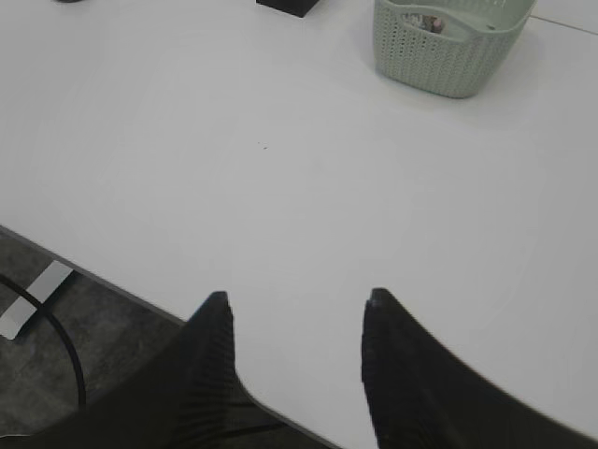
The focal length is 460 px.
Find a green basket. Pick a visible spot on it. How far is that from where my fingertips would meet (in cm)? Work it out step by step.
Where the fingertips would meet: at (296, 302), depth ≈ 12.1 cm
Green basket: at (451, 63), depth ≈ 46.7 cm
Ahead = object depth - fingertip depth = 46.7 - 12.1 = 34.6 cm
Right of the fingertips ≈ 15.4 cm
Down from the fingertips ≈ -17.1 cm
Total distance = √(ahead² + right² + down²) = √(34.6² + 15.4² + (-17.1)²) = 41.6 cm
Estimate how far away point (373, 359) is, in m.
0.11
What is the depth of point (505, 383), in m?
0.33
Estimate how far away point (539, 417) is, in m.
0.07
